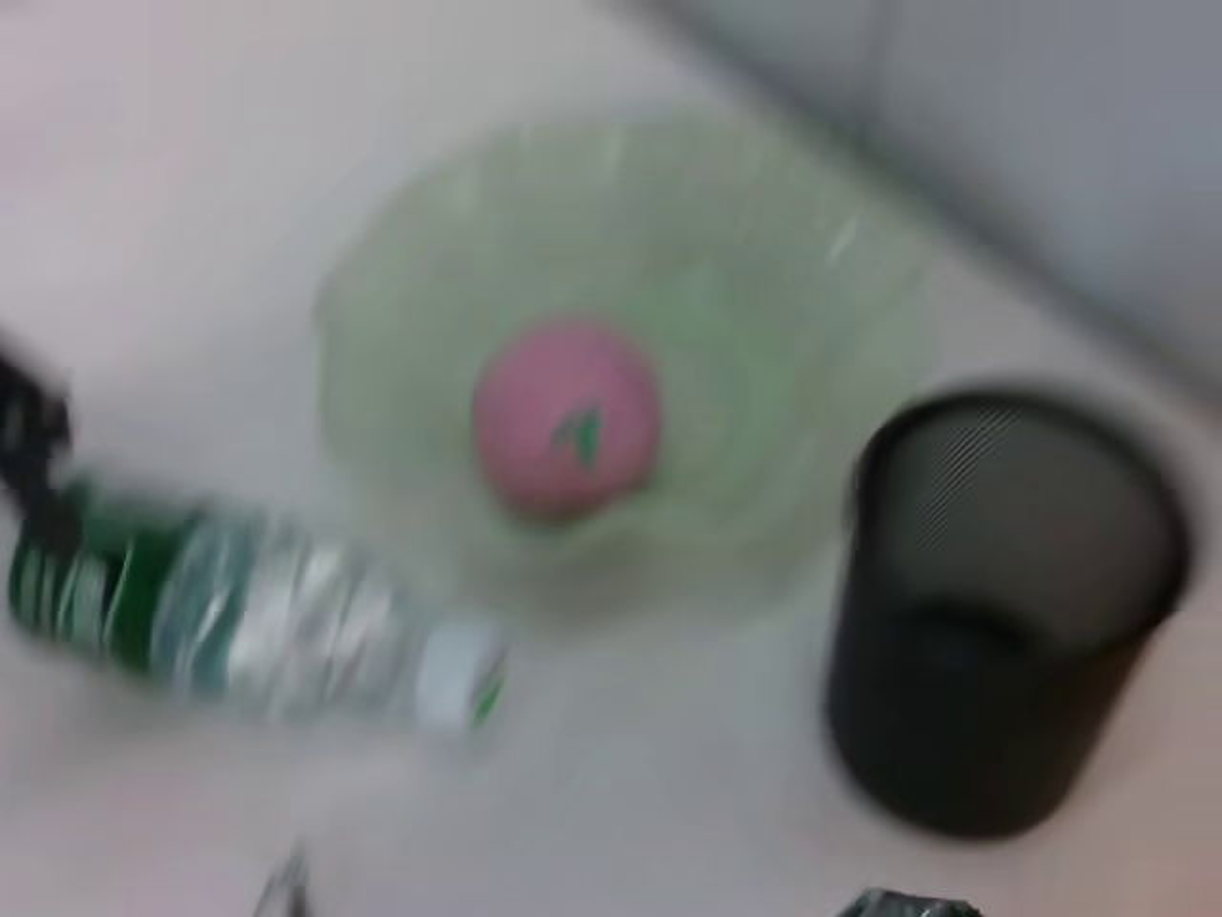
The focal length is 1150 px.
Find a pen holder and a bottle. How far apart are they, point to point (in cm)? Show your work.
Pen holder: pixel (1009, 612), depth ≈ 34.1 cm
Bottle: pixel (251, 612), depth ≈ 34.7 cm
Offset across the image ≈ 22.4 cm
Depth offset = 34.7 − 34.1 = 0.6 cm
Distance = √(offset across the image² + depth offset²) = √(22.4² + 0.6²) = 22.4 cm
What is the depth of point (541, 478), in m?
0.39
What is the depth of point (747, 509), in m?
0.42
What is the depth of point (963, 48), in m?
0.47
